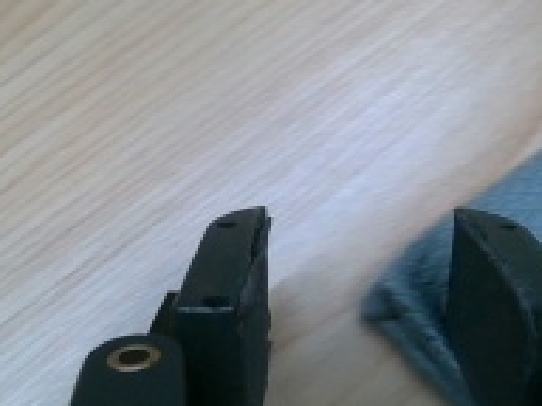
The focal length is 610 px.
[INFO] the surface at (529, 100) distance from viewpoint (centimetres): 13
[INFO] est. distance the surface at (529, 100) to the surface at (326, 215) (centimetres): 5
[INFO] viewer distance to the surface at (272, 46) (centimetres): 14
